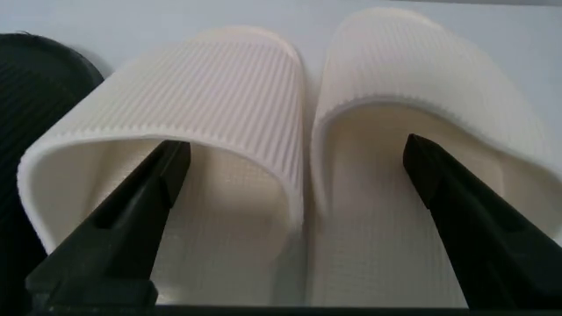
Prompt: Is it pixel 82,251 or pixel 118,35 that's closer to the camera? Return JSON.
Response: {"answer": "pixel 82,251"}

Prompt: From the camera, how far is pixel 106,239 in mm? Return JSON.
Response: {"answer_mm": 71}

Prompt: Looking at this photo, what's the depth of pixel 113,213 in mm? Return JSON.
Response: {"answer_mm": 79}

